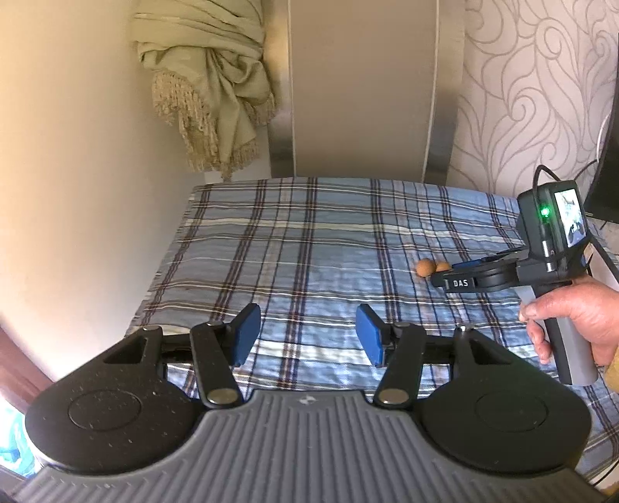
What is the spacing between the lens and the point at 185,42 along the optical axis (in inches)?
13.09

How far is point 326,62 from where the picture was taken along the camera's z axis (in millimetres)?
476

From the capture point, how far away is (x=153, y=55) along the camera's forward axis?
0.339 m

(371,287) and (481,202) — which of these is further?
(481,202)

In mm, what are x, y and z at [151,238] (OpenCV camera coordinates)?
(-273, -8, 449)

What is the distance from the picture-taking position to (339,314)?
303mm

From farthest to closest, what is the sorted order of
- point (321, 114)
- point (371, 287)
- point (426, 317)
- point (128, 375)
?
point (321, 114), point (371, 287), point (426, 317), point (128, 375)

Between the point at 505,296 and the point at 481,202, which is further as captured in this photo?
the point at 481,202

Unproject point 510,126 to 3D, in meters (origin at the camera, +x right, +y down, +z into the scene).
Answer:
(0.473, -0.274, 0.517)

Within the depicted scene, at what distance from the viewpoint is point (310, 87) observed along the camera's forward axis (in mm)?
510

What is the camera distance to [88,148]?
0.990 feet

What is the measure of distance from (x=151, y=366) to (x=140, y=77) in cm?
47.4

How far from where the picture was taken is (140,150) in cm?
39.4

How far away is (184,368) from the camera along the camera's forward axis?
242 millimetres

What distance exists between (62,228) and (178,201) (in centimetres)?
23.8

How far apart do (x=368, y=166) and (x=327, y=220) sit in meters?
0.218

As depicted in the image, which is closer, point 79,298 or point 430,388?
point 430,388

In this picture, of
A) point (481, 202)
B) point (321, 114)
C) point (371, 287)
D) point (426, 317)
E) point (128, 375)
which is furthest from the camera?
point (321, 114)

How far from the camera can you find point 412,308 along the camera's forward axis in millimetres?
306

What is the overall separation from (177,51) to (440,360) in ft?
1.601

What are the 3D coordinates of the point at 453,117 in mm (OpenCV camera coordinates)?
(288, -252, 488)

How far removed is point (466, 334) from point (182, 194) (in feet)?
1.726

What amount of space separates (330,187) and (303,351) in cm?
28.8
